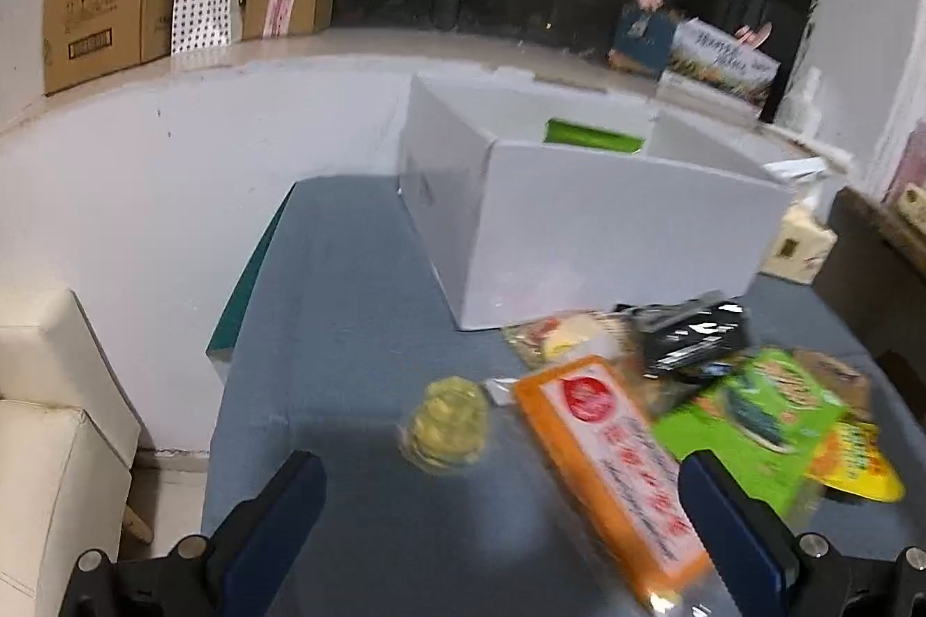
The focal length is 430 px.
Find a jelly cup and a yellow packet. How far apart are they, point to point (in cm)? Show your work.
Jelly cup: pixel (446, 421), depth: about 18.5 cm
Yellow packet: pixel (855, 460), depth: about 20.6 cm
Difference across the image: about 26.4 cm
Depth difference = 20.6 - 18.5 = 2.1 cm
Straight-line distance = sqrt(difference across the image^2 + depth difference^2) = sqrt(26.4^2 + 2.1^2) = 26.5 cm
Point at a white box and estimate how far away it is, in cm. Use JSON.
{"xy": [583, 224], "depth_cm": 23.8}
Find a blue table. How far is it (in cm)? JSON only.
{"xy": [388, 580], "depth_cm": 14.7}
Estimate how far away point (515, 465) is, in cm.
20.1
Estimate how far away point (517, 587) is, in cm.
15.5
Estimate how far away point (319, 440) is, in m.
0.188
